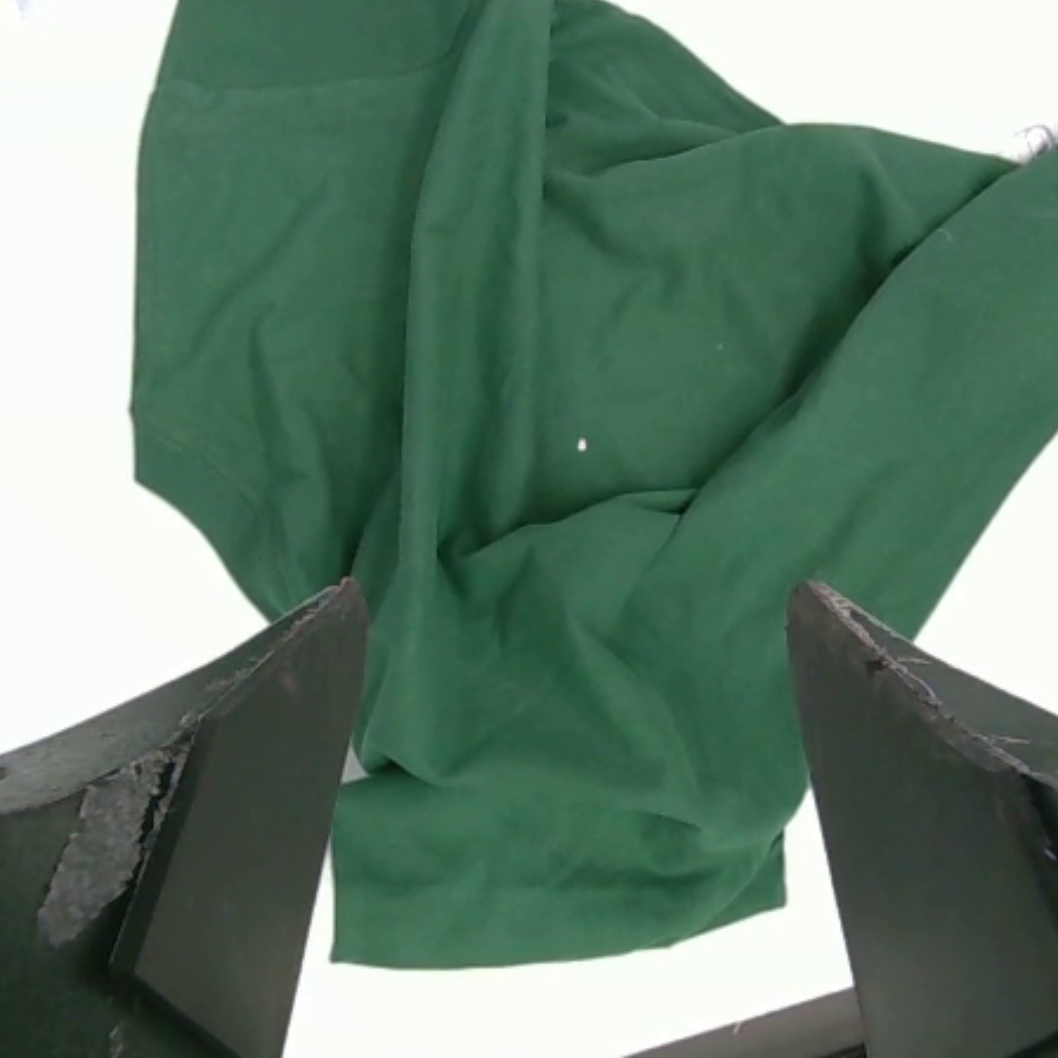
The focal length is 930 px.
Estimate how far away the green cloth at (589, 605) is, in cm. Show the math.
Real size ≈ 40.4 cm
Edge pixels: (507, 962), (713, 76)
Size in pixels = √((713 - 507)² + (962 - 76)²) = 910 px
Distance = focal length × real size / size in pixels = 930 × 40.4 / 910 = 41.3 cm
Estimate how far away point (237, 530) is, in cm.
38.9
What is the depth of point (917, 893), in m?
0.095
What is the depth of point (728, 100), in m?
0.445
